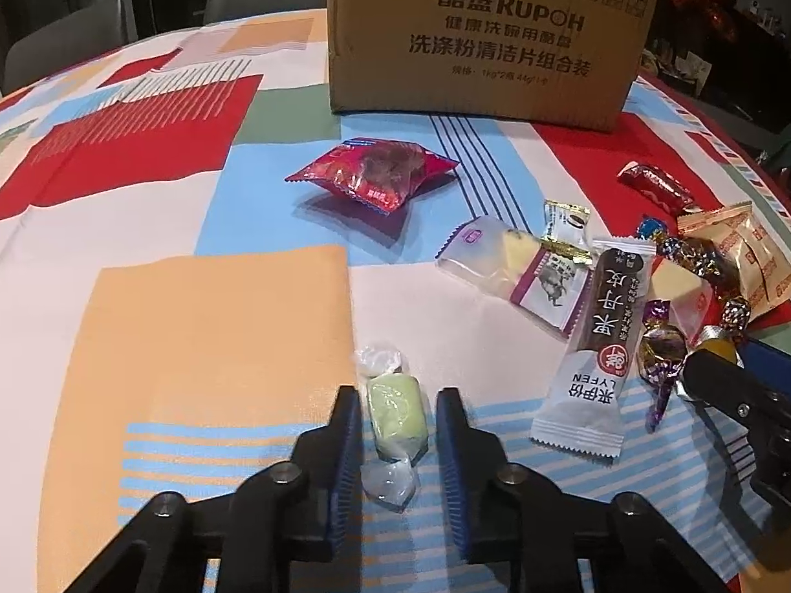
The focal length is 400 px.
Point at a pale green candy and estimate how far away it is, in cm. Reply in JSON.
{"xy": [393, 394], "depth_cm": 12.2}
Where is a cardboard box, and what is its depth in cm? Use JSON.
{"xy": [451, 11], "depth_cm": 20.0}
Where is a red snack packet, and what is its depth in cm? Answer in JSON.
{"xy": [375, 172], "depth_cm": 17.3}
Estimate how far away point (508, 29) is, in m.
0.210
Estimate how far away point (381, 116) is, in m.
0.258
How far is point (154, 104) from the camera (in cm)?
28.5
